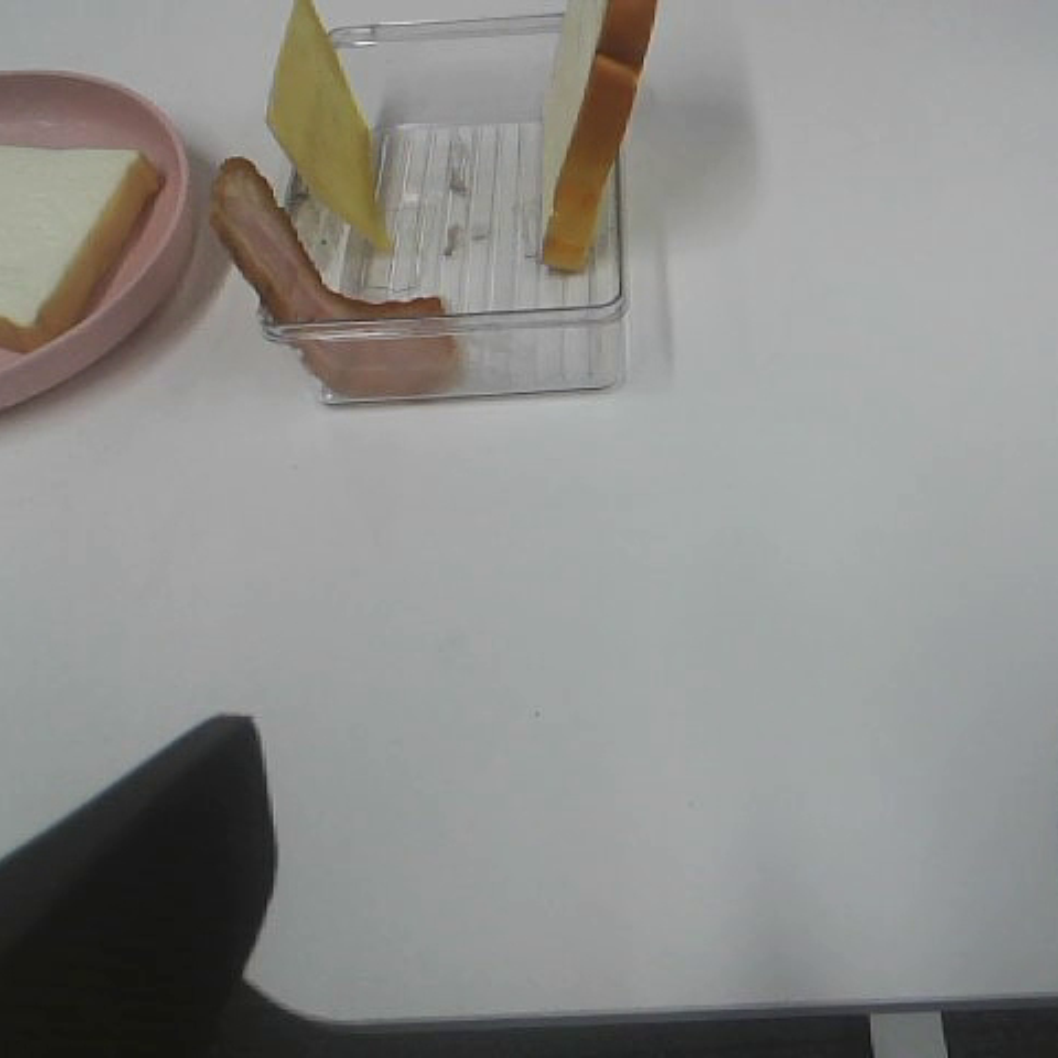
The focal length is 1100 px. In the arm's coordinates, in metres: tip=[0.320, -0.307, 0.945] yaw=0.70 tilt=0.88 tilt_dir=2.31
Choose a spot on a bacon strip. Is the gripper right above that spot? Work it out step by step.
Bacon strip: at (250, 221)
Going straight down, the gripper lands at: (666, 982)
Error right in the picture ≈ -0.141 m
Error up in the picture ≈ 0.242 m
Picture right, in the arm's axes = (cos(yaw), sin(yaw)) = (cos(0.70), sin(0.70)) = (0.765, 0.644)
Picture up, in the arm's axes = (-sin(yaw), cos(yaw)) = (-0.644, 0.765)
Move = error right × picture right + error up × picture up = -0.141 × (0.765, 0.644) + 0.242 × (-0.644, 0.765) = (-0.264, 0.094) m
New position = tip + move = (0.320, -0.307) + (-0.264, 0.094) = (0.056, -0.213) m
Distance to move = √((-0.264)² + 0.094²) = 0.280 m
Lined up (within 0.02 m)? 0.280 ≥ 0.02, so no
